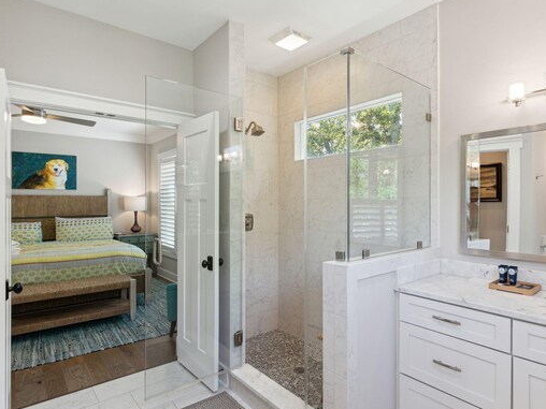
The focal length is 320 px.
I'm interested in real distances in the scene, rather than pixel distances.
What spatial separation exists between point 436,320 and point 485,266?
658 mm

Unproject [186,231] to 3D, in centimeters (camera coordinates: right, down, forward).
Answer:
(-68, 21, 250)

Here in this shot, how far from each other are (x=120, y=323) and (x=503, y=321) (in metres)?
3.75

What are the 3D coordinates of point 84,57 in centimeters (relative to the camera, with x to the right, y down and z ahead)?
(-145, -113, 247)

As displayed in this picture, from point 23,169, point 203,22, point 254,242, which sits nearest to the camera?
point 203,22

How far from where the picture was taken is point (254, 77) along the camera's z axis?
347 centimetres

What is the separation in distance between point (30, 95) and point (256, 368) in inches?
103

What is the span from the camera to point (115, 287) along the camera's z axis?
3856 mm

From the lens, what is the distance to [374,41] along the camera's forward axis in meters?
2.75

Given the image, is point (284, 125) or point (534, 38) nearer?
point (534, 38)

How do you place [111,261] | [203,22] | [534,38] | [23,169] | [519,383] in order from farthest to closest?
[23,169] > [111,261] > [203,22] > [534,38] > [519,383]

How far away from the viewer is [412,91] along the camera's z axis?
7.61ft

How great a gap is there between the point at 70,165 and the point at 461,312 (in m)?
6.15

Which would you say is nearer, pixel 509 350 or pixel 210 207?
pixel 509 350

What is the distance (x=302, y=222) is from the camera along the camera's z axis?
336cm

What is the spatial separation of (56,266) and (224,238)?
259 cm

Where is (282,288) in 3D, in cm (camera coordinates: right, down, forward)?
(10, 93, 358)

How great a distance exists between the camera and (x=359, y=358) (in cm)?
170

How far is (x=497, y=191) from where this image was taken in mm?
2092

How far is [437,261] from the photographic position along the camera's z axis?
229cm

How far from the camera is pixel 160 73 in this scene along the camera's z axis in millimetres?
2877

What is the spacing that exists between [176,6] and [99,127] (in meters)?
3.72

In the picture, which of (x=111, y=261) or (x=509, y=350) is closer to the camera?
(x=509, y=350)
